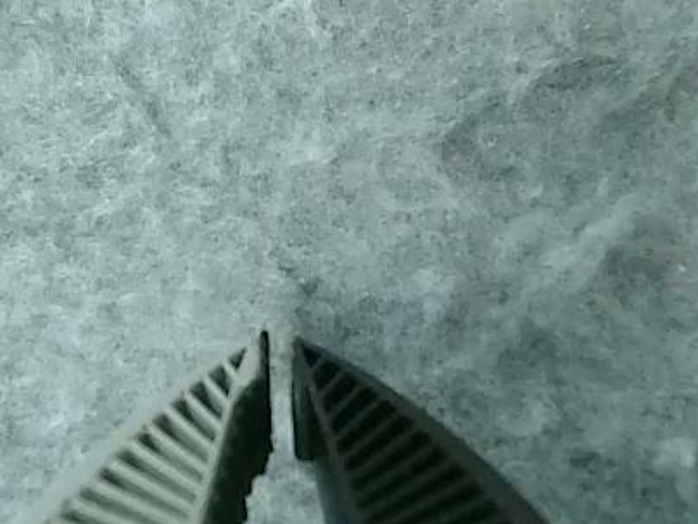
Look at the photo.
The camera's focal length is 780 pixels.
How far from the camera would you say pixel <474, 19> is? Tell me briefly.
Pixel <474, 19> has a depth from the camera of 160 millimeters.
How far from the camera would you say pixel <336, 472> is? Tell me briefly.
Pixel <336, 472> has a depth from the camera of 103 millimeters.
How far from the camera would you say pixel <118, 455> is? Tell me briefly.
Pixel <118, 455> has a depth from the camera of 103 millimeters.
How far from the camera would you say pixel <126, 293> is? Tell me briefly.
Pixel <126, 293> has a depth from the camera of 156 millimeters.
